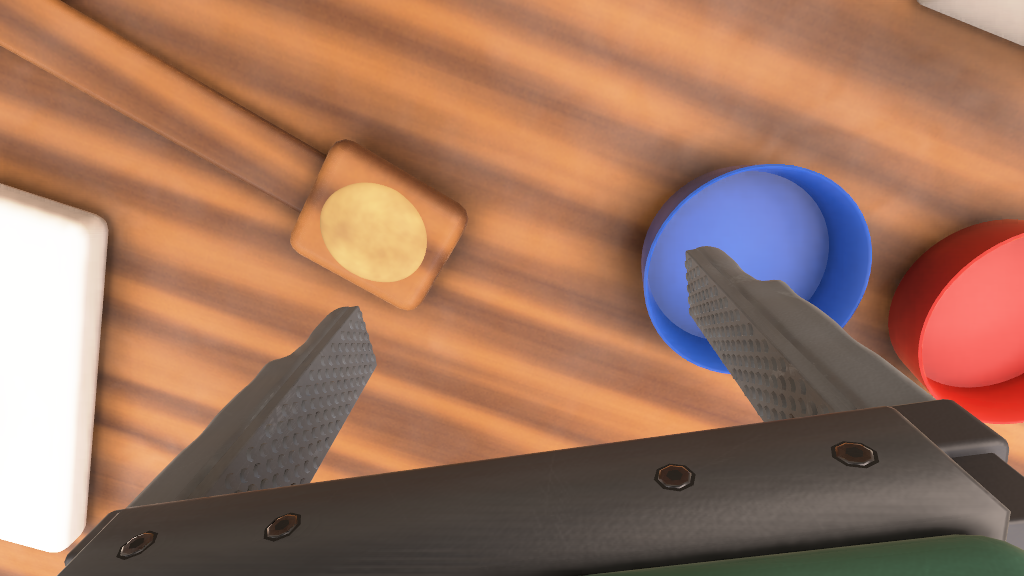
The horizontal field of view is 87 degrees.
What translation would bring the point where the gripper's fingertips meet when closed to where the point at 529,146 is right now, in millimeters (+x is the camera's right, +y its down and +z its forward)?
(5, -78, 83)

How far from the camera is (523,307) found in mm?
299

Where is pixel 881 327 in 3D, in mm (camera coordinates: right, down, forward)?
(203, 22, 296)

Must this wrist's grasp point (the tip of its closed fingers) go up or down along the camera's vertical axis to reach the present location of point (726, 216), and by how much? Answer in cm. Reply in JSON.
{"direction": "up", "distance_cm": 4.3}

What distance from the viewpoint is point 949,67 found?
250mm

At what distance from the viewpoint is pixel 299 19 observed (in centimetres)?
25.3

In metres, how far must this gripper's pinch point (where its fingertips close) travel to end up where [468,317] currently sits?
0.120

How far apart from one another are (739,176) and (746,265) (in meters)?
0.046

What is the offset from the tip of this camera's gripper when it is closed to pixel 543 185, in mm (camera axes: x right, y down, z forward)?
(12, -60, 90)

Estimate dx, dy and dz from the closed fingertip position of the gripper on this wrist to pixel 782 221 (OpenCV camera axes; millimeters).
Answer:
(131, -41, 83)

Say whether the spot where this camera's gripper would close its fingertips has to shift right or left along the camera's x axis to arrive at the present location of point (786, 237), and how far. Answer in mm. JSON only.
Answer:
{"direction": "right", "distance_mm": 134}

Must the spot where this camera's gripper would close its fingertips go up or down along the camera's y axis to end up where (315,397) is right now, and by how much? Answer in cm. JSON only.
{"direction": "down", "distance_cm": 2.2}

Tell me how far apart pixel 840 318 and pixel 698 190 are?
98 mm

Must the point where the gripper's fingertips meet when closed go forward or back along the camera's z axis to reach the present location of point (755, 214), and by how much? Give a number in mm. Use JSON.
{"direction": "forward", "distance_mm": 82}

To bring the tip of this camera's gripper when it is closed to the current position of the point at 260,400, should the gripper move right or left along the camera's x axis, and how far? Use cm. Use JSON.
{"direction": "left", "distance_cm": 6.4}

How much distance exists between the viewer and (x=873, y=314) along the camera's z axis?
0.962ft

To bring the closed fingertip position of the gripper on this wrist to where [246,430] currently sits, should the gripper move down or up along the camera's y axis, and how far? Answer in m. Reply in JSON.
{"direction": "down", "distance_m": 0.024}

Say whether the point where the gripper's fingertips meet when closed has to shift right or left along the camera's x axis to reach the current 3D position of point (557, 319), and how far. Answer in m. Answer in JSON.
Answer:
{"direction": "right", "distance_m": 0.021}

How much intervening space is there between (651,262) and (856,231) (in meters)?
0.093

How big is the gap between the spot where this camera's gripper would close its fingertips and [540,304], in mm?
113
